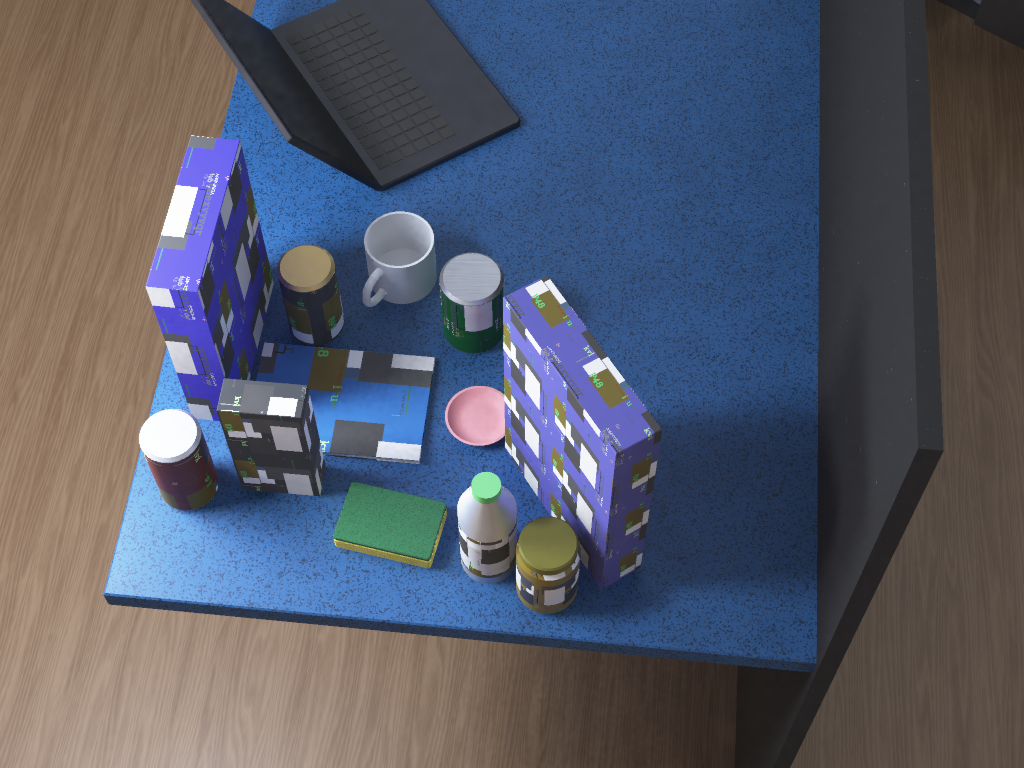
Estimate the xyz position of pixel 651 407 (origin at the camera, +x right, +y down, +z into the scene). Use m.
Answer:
(0.162, 0.027, 1.831)

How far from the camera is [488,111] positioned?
2.046 m

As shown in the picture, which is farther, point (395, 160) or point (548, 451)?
point (395, 160)

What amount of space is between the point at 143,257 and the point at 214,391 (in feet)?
3.967

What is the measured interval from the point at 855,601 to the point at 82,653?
143.8 centimetres

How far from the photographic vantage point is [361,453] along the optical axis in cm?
179.1

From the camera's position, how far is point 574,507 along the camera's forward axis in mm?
1655

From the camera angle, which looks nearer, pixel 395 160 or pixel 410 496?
pixel 410 496

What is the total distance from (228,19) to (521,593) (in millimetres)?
829

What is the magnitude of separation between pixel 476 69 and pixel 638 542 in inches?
29.24

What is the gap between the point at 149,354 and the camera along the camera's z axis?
2789 millimetres

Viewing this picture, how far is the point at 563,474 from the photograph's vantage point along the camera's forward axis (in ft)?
5.363

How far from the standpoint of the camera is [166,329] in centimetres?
166.1

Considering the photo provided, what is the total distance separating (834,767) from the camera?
7.879ft

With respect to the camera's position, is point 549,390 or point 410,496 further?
point 410,496

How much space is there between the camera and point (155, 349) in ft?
9.166

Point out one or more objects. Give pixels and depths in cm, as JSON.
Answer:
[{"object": "laptop", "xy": [366, 85], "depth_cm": 207.0}, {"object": "jar", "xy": [547, 565], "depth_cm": 160.5}]

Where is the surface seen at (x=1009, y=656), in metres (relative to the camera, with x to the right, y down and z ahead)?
(0.788, 0.431, 2.492)
